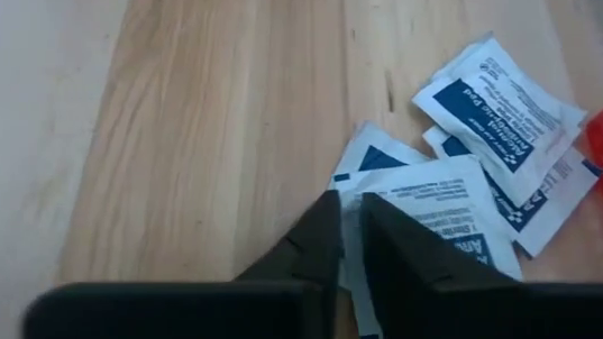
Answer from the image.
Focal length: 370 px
1. The top white packet @ <513, 125> — how wide is it in reality (cm)?
3.8 cm
2. If I'm looking through this camera, how far away is the top white packet @ <513, 125> (cm)?
9.8 cm
